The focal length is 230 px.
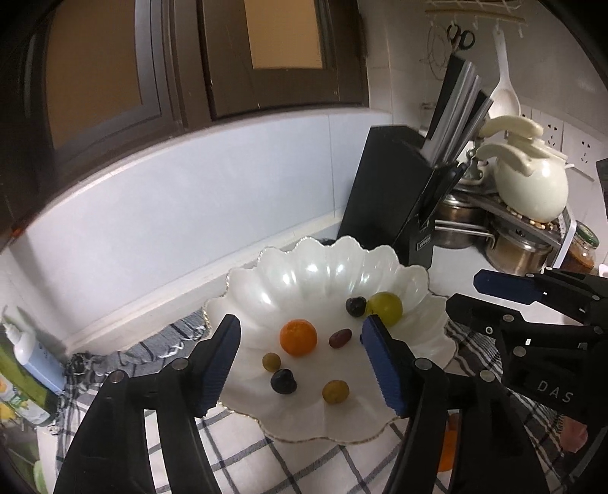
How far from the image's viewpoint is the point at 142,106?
10.74 inches

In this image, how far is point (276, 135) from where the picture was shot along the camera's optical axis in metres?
0.31

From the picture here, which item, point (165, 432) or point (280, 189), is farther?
point (280, 189)

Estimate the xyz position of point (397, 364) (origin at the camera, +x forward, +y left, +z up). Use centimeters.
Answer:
(7.7, -3.6, -4.0)

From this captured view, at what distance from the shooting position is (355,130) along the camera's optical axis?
38.4 centimetres

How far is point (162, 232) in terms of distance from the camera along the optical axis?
0.918 ft

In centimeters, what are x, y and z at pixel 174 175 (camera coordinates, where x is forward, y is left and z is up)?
(25.5, 16.3, 10.7)

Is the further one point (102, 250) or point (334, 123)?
point (334, 123)

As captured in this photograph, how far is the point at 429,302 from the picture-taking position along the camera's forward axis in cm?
25.1

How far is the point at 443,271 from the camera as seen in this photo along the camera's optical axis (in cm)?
36.5

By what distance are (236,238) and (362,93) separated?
0.42 m

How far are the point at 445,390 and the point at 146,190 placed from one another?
0.33 meters

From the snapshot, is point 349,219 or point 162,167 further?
point 349,219

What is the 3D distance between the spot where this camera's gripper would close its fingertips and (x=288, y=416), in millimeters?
133

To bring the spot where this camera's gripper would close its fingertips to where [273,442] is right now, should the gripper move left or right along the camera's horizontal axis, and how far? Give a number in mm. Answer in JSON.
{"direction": "left", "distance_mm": 29}

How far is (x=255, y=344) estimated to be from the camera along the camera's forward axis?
27.7 cm

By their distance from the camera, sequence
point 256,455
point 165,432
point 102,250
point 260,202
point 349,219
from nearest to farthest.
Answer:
1. point 165,432
2. point 256,455
3. point 102,250
4. point 260,202
5. point 349,219

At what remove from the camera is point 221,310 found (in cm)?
27.5

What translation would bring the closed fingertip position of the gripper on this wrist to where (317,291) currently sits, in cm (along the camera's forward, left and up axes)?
(21.4, -2.4, -1.5)

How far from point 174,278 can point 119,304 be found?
0.349 feet

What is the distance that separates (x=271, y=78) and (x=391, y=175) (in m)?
0.27

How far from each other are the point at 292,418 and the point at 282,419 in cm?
1.0

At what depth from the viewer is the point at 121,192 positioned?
0.22 meters

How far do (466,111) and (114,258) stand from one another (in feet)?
1.58

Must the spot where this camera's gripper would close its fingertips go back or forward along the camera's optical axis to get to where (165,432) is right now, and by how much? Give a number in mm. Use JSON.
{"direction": "back", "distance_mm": 88}

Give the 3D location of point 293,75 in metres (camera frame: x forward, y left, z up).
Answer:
(0.328, 0.015, 0.330)

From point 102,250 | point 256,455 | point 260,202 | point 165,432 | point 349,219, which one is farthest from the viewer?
point 349,219
